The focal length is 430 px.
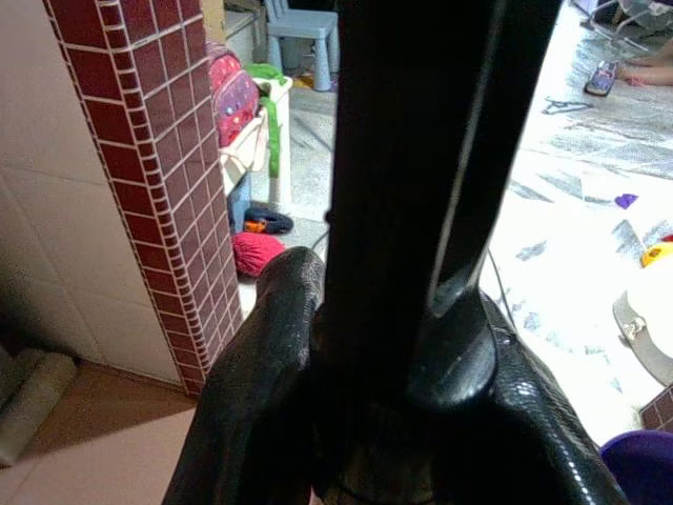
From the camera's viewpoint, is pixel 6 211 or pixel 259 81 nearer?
pixel 6 211

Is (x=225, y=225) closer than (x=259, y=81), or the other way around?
(x=225, y=225)

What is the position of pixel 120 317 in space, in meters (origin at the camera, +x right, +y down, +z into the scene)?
(-0.400, 0.124, 0.775)

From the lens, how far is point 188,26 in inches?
21.02

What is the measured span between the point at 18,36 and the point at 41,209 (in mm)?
272

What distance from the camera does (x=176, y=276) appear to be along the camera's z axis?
0.634 m

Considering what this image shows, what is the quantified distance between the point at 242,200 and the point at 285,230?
15.3 centimetres

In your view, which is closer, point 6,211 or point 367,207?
point 367,207

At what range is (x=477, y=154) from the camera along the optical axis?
0.188 ft

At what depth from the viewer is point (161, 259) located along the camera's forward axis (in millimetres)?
617

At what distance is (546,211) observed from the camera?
4.718ft

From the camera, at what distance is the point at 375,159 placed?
57mm

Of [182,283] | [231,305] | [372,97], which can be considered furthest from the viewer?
[231,305]

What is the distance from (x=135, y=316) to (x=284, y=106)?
25.52 inches

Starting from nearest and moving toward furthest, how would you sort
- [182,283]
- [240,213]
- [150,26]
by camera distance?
1. [150,26]
2. [182,283]
3. [240,213]

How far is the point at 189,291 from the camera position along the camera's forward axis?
670 mm

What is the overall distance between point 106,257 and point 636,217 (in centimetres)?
159.2

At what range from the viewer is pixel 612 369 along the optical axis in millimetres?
982

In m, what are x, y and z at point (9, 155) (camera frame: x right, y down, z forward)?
(-0.447, -0.126, 0.577)

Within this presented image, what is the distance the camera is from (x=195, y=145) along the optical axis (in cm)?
60.1

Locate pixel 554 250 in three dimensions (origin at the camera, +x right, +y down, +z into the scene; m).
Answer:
(0.649, 0.006, 1.287)

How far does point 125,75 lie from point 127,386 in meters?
0.690

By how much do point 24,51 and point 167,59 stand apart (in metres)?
0.142
